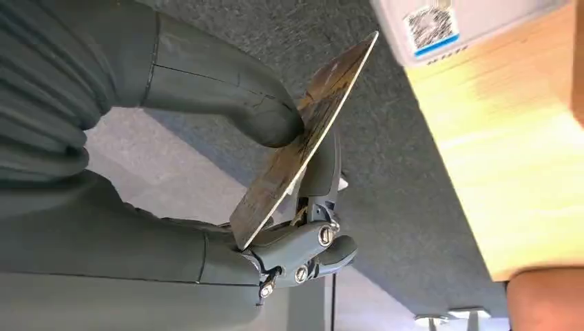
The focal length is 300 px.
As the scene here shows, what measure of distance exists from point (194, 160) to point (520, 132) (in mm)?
1472

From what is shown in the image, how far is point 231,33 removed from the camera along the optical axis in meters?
0.939

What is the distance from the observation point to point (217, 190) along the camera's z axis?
5.785 ft

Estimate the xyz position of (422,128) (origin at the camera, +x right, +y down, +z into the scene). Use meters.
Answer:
(0.524, -0.157, 1.198)

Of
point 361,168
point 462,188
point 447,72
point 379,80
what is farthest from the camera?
point 361,168

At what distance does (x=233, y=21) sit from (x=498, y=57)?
862 mm

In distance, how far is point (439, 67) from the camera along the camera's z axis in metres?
0.203

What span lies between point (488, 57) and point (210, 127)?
124.0cm

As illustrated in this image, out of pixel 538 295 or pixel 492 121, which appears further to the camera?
pixel 538 295

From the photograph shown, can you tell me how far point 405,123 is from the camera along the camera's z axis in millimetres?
1184

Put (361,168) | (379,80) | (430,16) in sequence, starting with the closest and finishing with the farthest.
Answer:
(430,16) → (379,80) → (361,168)

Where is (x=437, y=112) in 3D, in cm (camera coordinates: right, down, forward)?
(11.4, -4.4, 23.4)

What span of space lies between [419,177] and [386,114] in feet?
1.572

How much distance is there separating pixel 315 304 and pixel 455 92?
3.696ft

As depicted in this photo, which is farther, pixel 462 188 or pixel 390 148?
pixel 390 148

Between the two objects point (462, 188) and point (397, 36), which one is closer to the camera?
point (397, 36)

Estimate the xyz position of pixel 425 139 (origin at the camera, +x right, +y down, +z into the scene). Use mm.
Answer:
(562, -117, 1250)

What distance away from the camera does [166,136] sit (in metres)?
1.391

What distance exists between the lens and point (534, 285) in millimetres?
408

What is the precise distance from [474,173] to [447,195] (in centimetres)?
144.1

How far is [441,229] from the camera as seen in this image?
1864 millimetres

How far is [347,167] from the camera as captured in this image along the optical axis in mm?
1468

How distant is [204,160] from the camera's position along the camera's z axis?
153.0 centimetres
